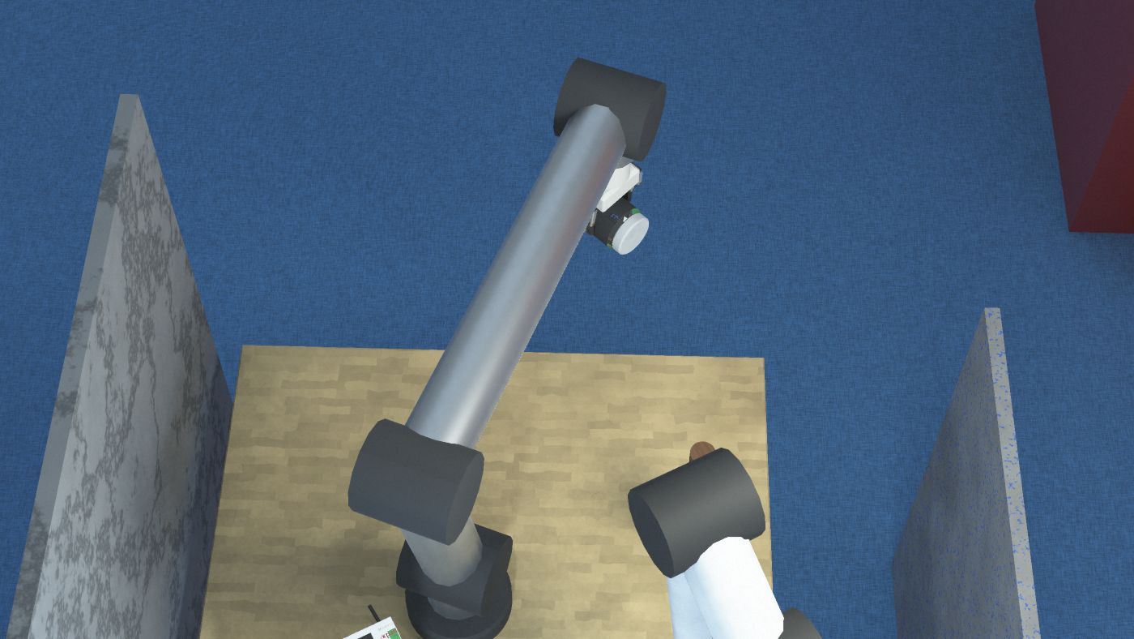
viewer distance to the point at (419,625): 216 cm
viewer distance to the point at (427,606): 217 cm
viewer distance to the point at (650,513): 174 cm
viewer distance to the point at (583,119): 209 cm
